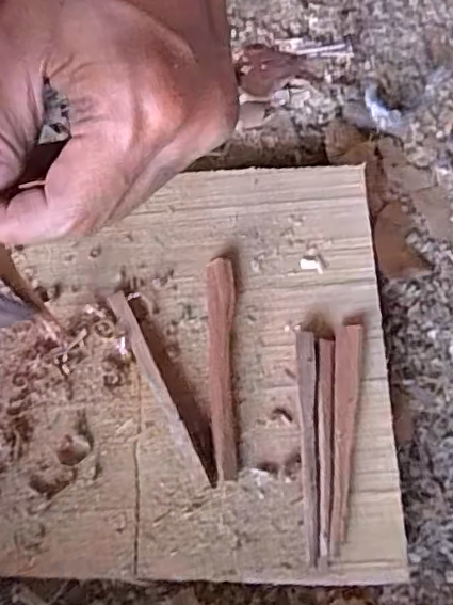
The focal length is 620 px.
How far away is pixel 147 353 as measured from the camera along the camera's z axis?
0.981 ft

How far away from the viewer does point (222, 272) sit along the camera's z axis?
0.310 m

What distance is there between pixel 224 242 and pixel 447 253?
0.414 ft

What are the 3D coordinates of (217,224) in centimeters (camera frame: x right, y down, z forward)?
(-0.5, -4.0, 32.6)

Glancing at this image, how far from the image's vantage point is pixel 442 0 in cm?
40.1

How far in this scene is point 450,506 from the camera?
30.8 centimetres

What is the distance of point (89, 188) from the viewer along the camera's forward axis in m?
0.185

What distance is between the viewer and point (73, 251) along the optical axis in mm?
323

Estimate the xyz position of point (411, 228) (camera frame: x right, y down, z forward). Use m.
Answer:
(0.104, -0.041, 0.353)

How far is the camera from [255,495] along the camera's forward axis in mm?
286

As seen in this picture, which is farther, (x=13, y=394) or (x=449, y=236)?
(x=449, y=236)

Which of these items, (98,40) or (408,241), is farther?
(408,241)

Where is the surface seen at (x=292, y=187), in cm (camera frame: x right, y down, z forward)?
(3.5, -6.1, 33.1)

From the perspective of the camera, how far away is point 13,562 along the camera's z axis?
0.913ft

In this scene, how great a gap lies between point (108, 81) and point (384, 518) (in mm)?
218

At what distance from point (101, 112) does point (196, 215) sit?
5.99 inches

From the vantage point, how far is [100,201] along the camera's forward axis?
7.45 inches

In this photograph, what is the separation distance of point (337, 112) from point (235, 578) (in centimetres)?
25.7

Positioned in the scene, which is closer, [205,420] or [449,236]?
[205,420]

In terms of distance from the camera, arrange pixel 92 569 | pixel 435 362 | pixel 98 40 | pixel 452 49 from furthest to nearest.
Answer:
pixel 452 49 > pixel 435 362 > pixel 92 569 > pixel 98 40

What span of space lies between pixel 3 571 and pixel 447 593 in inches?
8.26

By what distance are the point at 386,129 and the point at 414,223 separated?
2.29 inches

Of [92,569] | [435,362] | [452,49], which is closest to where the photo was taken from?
[92,569]
